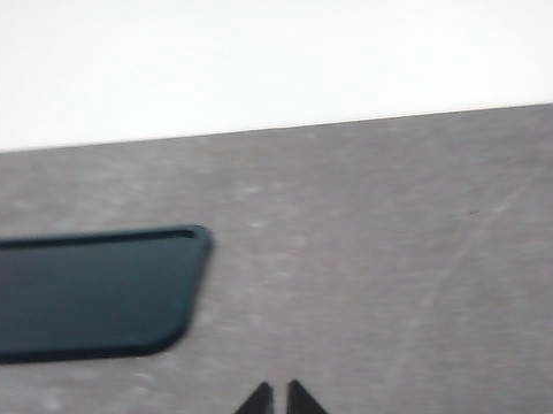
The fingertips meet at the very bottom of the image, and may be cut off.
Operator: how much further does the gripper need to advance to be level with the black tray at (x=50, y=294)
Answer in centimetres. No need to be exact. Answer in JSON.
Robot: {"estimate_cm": 26}
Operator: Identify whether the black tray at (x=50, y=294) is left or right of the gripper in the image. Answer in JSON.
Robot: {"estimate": "left"}
